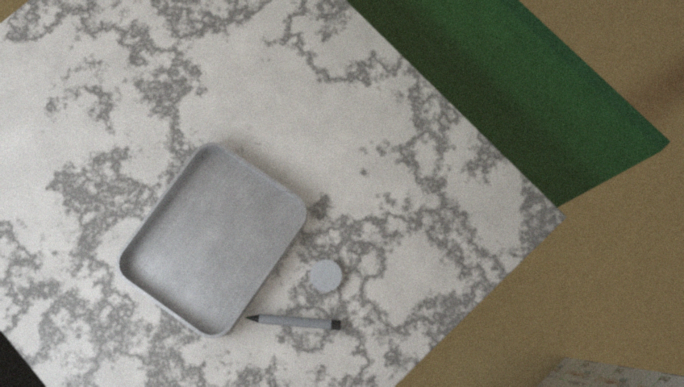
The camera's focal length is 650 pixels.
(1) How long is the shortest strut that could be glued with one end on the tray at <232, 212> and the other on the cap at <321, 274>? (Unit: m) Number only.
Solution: 0.045
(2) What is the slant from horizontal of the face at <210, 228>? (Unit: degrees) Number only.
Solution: 0
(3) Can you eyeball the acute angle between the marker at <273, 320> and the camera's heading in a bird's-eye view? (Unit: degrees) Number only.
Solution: 84
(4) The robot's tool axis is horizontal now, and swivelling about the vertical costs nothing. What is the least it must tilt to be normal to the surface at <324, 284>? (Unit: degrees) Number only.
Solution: 90
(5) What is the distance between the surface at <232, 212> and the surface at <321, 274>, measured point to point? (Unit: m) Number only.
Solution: 0.163
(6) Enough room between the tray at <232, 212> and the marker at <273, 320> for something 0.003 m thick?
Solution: Yes.
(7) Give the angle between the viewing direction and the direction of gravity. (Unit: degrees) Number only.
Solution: 11
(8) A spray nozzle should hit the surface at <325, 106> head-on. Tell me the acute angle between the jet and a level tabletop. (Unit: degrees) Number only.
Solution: 90
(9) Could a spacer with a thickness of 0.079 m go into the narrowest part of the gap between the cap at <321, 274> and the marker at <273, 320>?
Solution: No.
